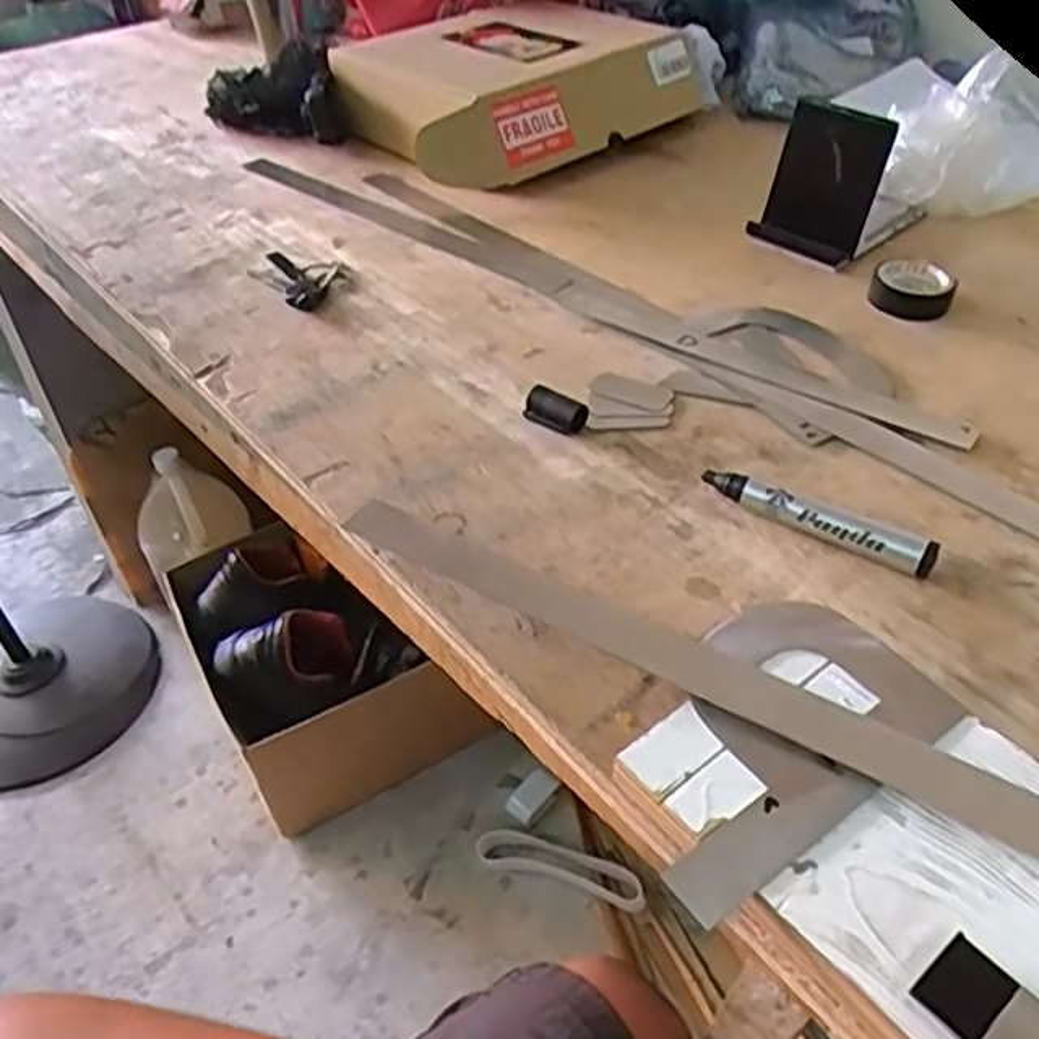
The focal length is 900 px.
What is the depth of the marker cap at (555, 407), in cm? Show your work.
Opposite edges: (525, 398), (586, 424)
Physical size parallel to the image plane ≈ 3.8 cm
Size in the image = √((586 - 525)² + (424 - 398)²) = 66 px
Depth = focal length × physical size / size in the image = 900 × 3.8 / 66 = 51.8 cm
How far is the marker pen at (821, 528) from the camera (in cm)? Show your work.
Opposite edges: (702, 481), (936, 561)
Physical size parallel to the image plane ≈ 12.3 cm
Size in the image = √((936 - 702)² + (561 - 481)²) = 247 px
Depth = focal length × physical size / size in the image = 900 × 12.3 / 247 = 44.8 cm
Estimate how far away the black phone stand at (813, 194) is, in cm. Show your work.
Opposite edges: (850, 108), (794, 252)
Physical size parallel to the image plane ≈ 11.1 cm
Size in the image = √((850 - 794)² + (252 - 108)²) = 155 px
Depth = focal length × physical size / size in the image = 900 × 11.1 / 155 = 64.5 cm
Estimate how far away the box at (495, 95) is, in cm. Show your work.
Opposite edges: (354, 134), (692, 51)
Physical size parallel to the image plane ≈ 30.3 cm
Size in the image = √((692 - 354)² + (134 - 51)²) = 348 px
Depth = focal length × physical size / size in the image = 900 × 30.3 / 348 = 78.4 cm
